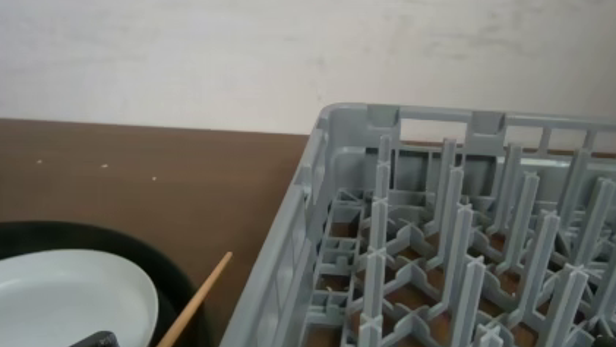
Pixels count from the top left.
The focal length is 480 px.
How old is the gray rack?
Can't tell from the photo

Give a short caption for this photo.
Dish rack beside a white plate

Which sits closer to the camera, point (60, 262) or the rack at (543, 334), in this frame? Use a full sentence.
Out of point (60, 262) and the rack at (543, 334), closest to the camera is the rack at (543, 334).

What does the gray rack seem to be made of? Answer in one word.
Plastic

How far is the rack at (543, 334) to point (612, 113) in mm? Roughly is fine. Tell me briefly.
The rack at (543, 334) and point (612, 113) are 411 mm apart.

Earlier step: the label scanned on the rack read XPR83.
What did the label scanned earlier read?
XPR83

